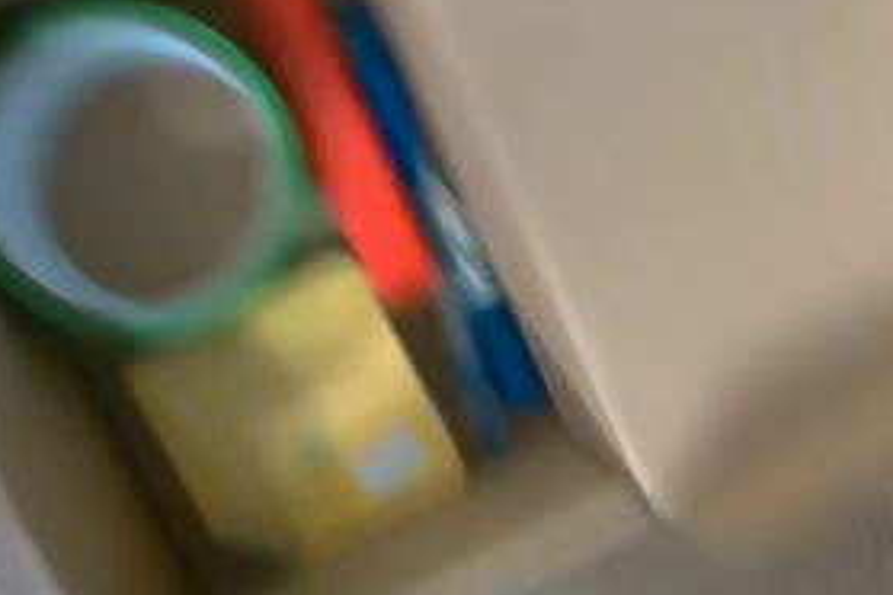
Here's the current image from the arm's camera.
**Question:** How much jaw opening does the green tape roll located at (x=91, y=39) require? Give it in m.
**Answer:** Around 0.091 m, I'd say.

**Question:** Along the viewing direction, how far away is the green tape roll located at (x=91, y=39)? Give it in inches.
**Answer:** Estimated at 11.1 in.

